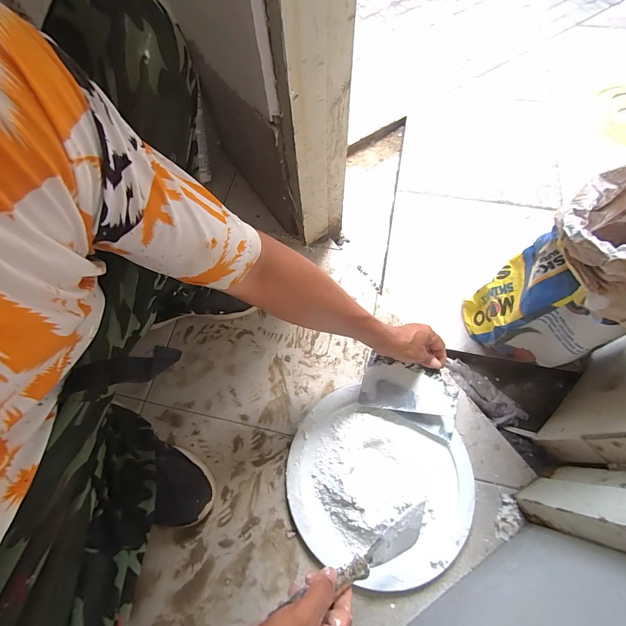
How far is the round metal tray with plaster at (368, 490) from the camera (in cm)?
51.4
